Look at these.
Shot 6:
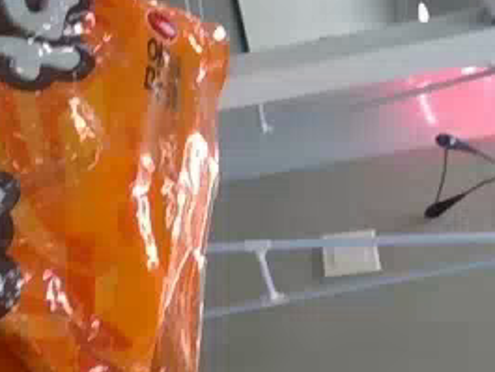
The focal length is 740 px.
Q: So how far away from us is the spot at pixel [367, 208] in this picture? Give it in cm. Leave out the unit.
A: 171
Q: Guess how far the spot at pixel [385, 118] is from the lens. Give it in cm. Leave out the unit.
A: 186
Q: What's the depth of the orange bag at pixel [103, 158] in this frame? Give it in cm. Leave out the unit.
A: 21
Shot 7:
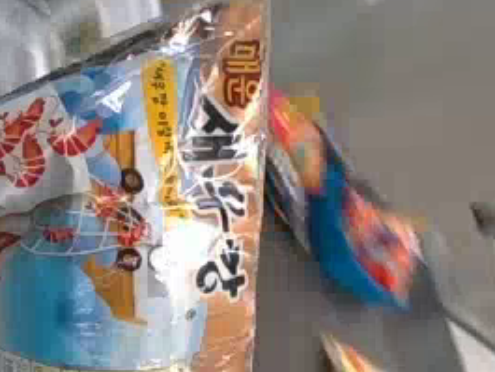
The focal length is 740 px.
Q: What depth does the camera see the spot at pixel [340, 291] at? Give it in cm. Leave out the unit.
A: 151
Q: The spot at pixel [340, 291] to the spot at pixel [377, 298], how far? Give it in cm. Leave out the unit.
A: 9
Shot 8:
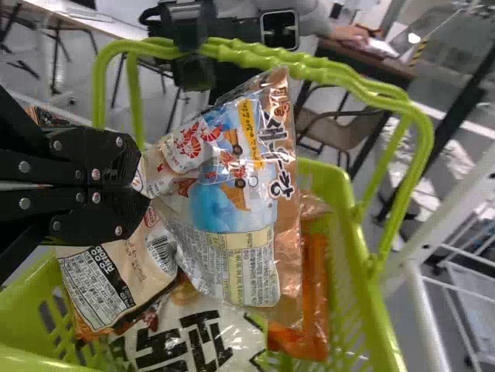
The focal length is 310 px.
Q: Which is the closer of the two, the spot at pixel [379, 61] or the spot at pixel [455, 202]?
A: spot at pixel [455, 202]
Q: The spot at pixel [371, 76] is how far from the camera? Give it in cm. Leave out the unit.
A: 101
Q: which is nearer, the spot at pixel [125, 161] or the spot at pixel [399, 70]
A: spot at pixel [125, 161]
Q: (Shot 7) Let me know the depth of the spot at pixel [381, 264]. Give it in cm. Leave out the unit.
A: 149
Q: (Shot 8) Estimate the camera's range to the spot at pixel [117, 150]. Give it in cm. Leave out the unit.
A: 15
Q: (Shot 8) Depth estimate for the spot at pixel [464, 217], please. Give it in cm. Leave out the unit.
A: 23
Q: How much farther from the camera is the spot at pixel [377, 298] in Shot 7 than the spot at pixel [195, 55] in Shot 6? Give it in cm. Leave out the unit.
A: 127
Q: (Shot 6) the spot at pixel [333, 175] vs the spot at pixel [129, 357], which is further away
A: spot at pixel [333, 175]
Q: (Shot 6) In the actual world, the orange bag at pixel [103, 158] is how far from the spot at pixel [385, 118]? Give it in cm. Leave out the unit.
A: 170
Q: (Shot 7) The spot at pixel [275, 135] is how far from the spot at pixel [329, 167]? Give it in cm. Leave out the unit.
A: 19
